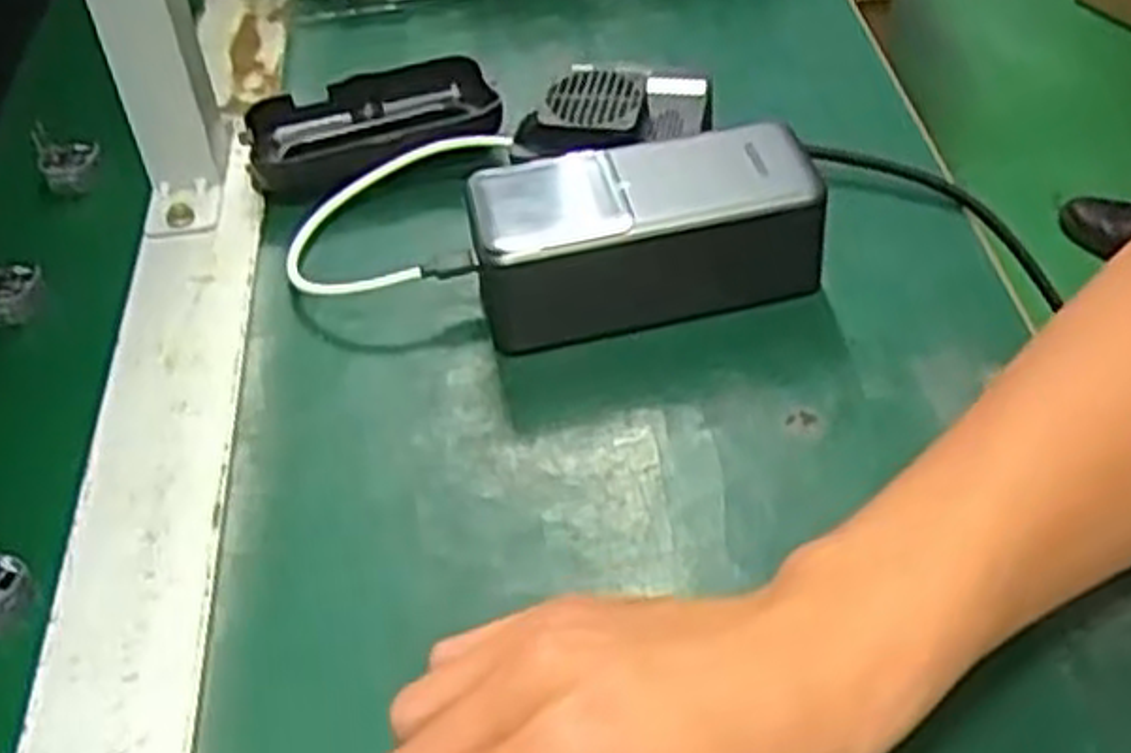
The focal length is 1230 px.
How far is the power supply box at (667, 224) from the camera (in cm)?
47.4
